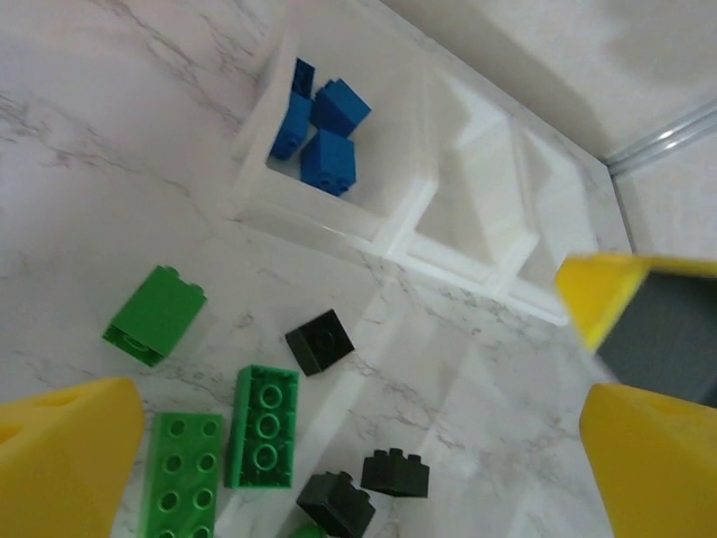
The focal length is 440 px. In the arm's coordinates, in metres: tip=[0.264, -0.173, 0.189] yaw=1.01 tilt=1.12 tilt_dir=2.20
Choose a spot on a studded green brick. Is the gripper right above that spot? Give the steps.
Studded green brick: pixel (185, 443)
Spot straight below the gripper: (162, 446)
Gap right in the picture ≈ 0.010 m
Gap up in the picture ≈ 0.001 m
Picture right, in the arm's axes = (cos(yaw), sin(yaw)) = (cos(1.01), sin(1.01)) = (0.532, 0.847)
Picture up, in the arm's axes = (-sin(yaw), cos(yaw)) = (-0.847, 0.532)
Move = gap right × picture right + gap up × picture up = 0.010 × (0.532, 0.847) + 0.001 × (-0.847, 0.532) = (0.004, 0.009) m
New position = tip + move = (0.264, -0.173) + (0.004, 0.009) = (0.268, -0.164) m
Distance to move = √(0.004² + 0.009²) = 0.010 m
Lined up (within 0.02 m)? 0.010 < 0.02, so yes
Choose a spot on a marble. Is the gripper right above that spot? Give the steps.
Marble: pixel (128, 95)
Spot straight below the gripper: (162, 446)
Gap right in the picture ≈ -0.062 m
Gap up in the picture ≈ 0.211 m
Picture right, in the arm's axes = (cos(yaw), sin(yaw)) = (cos(1.01), sin(1.01)) = (0.532, 0.847)
Picture up, in the arm's axes = (-sin(yaw), cos(yaw)) = (-0.847, 0.532)
Move = gap right × picture right + gap up × picture up = -0.062 × (0.532, 0.847) + 0.211 × (-0.847, 0.532) = (-0.212, 0.060) m
New position = tip + move = (0.264, -0.173) + (-0.212, 0.060) = (0.052, -0.113) m
Distance to move = √((-0.212)² + 0.060²) = 0.220 m
Lined up (within 0.02 m)? 0.220 ≥ 0.02, so no
